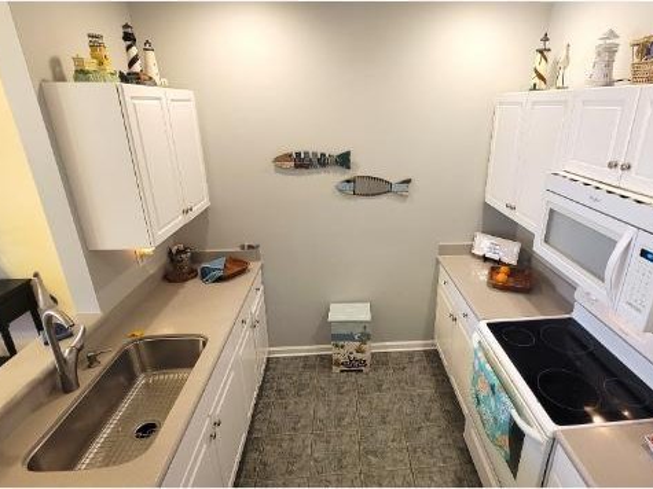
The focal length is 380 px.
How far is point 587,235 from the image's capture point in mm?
1401

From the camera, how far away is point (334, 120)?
99.4 inches

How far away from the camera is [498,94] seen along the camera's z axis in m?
2.40

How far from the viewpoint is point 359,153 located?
2.59m

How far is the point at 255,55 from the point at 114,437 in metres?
2.16

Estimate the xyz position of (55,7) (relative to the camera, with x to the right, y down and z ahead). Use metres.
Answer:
(-1.12, -0.99, 1.70)

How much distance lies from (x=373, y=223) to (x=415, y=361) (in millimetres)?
1189

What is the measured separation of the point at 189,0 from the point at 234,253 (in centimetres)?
159

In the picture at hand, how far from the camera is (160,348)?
2010mm

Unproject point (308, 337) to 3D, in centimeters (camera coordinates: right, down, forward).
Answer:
(-13, 76, 311)

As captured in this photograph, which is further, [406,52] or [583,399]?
[406,52]

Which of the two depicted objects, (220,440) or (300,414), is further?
(300,414)

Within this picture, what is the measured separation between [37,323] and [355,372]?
82.9 inches

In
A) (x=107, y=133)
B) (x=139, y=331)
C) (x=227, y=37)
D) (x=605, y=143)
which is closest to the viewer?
(x=605, y=143)

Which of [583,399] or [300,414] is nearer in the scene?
[583,399]

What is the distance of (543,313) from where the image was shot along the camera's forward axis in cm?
199

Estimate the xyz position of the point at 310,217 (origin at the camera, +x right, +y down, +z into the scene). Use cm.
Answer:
(-11, -19, 276)

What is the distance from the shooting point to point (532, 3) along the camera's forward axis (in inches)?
87.9

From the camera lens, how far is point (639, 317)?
1.11 metres

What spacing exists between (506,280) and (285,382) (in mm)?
1757

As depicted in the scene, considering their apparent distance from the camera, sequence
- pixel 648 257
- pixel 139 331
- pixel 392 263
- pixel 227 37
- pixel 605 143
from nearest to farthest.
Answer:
1. pixel 648 257
2. pixel 605 143
3. pixel 139 331
4. pixel 227 37
5. pixel 392 263

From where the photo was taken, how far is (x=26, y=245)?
7.89ft

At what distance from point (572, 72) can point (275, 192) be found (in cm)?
200
